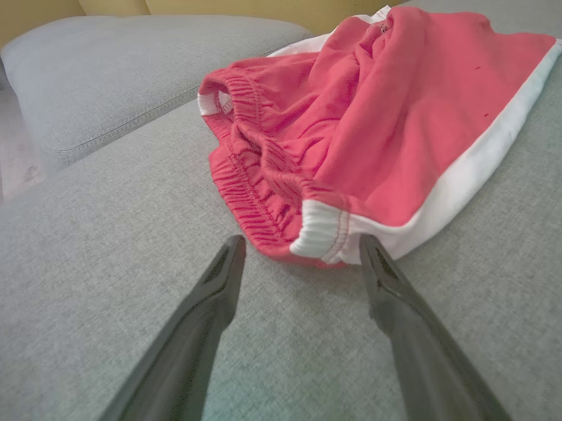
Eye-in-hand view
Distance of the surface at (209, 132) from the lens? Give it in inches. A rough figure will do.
9 inches or so.
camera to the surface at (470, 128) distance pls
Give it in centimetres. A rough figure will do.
15 centimetres.
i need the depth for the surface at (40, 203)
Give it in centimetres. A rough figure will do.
It's about 23 centimetres away.
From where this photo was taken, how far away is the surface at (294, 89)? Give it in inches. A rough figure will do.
Approximately 8 inches.
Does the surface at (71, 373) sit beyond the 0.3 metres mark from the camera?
No
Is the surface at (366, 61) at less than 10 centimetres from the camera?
No
